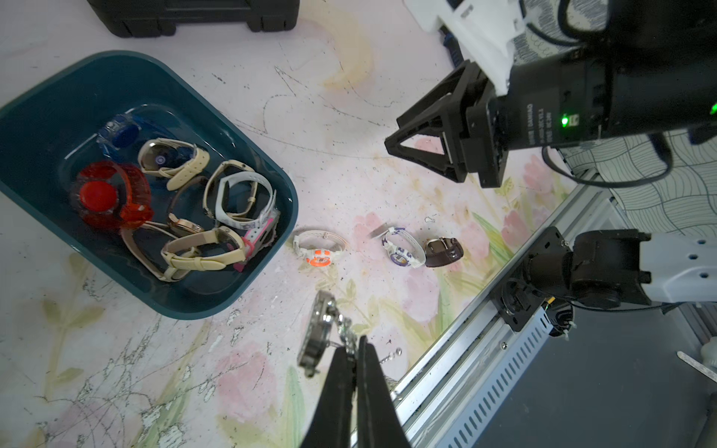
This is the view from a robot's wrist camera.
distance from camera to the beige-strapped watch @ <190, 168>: 254 mm.
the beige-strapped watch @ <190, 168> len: 62 mm.
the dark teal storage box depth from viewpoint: 256 mm.
